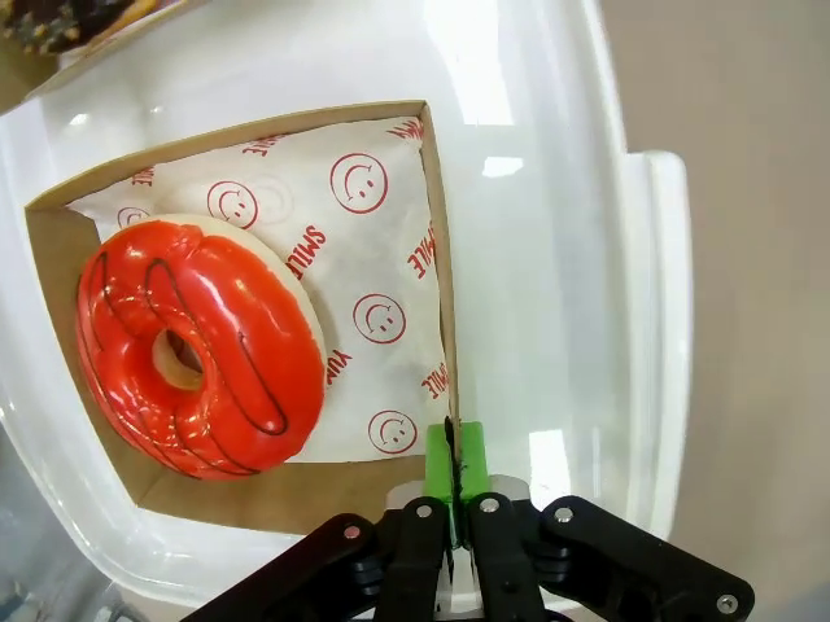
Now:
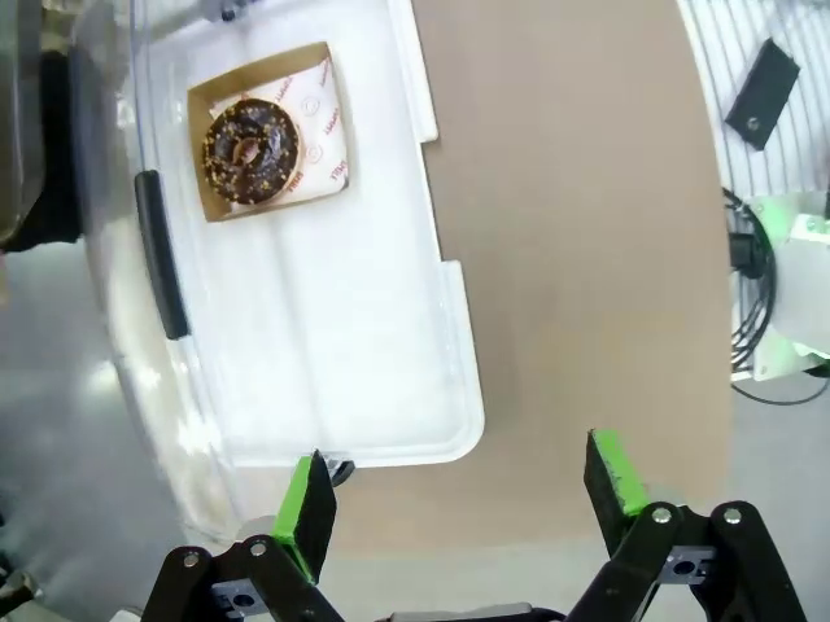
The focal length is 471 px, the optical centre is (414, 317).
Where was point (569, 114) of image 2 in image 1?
out of view
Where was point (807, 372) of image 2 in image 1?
out of view
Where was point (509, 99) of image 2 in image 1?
out of view
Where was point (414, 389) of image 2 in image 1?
hidden
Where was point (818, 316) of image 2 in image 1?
out of view
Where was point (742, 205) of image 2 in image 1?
out of view
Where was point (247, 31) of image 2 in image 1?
out of view
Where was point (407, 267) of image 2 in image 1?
[523, 184]
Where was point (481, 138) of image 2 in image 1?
out of view
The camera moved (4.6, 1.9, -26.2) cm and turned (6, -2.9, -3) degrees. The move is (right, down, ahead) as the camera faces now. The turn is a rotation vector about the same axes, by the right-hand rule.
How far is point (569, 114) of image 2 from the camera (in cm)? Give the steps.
In image 1: out of view, so can't triangulate
Depth by eye: about 35.3 cm
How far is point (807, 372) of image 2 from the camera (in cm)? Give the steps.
In image 1: out of view, so can't triangulate
Depth by eye: about 48.1 cm
